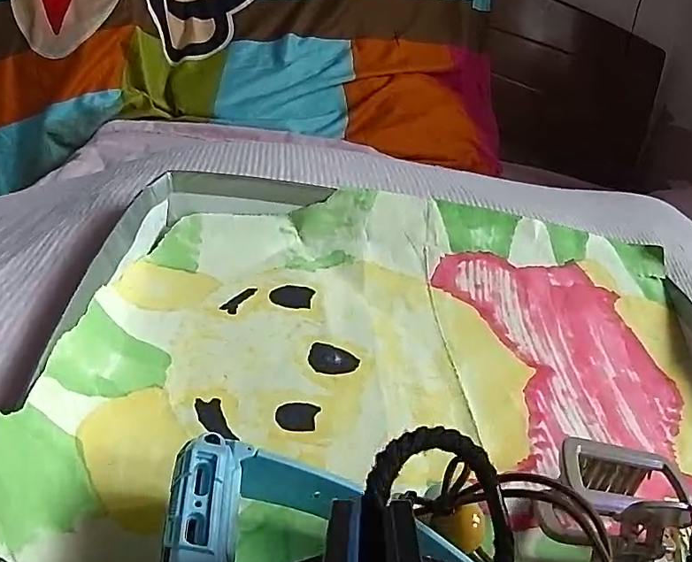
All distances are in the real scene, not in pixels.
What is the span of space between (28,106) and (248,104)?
18.61 inches

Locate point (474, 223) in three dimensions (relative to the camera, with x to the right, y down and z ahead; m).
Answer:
(0.079, -0.037, 0.331)

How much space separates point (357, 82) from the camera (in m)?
1.155

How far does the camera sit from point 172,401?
198mm

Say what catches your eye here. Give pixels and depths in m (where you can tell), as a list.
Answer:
- shallow white cardboard tray (613, 353): 0.297 m
- black braided cord bracelet (431, 440)
- light-blue plastic watch (203, 525): 0.116 m

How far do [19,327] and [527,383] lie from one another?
235mm

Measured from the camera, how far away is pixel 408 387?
0.772ft

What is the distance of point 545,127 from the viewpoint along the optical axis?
1.531 metres

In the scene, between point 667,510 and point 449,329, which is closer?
point 667,510

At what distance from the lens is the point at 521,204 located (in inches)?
15.97

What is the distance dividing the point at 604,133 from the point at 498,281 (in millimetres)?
1501

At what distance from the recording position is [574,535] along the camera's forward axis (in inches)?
6.50

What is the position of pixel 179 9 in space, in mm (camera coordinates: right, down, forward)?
(-384, -647, 1121)

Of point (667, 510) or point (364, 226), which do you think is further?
point (364, 226)

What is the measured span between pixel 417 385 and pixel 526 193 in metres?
0.271

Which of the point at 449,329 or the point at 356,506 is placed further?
the point at 449,329

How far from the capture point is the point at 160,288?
25.3 centimetres

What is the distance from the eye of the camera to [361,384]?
0.756ft
